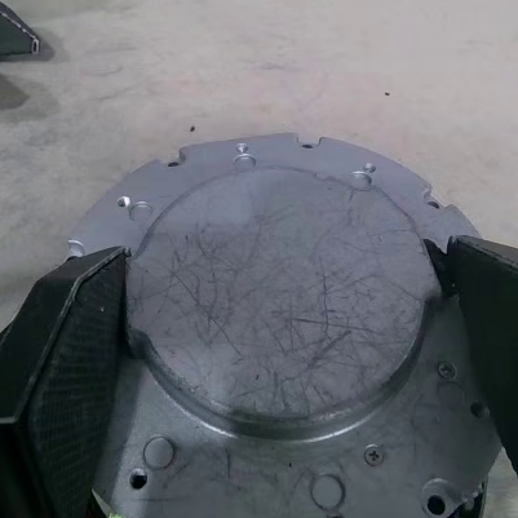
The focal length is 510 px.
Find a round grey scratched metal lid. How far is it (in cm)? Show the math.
Location: (292, 330)
Opposite edges: (134, 352), (460, 316)
Apparent size = √((460 - 134)² + (352 - 316)²) = 328 px
Physical size ≈ 6.1 cm
Depth = focal length · physical size / apparent size = 510 · 6.1 / 328 = 9.5 cm
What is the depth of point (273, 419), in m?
0.078
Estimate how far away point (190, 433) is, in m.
0.082
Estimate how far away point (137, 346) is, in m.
0.091
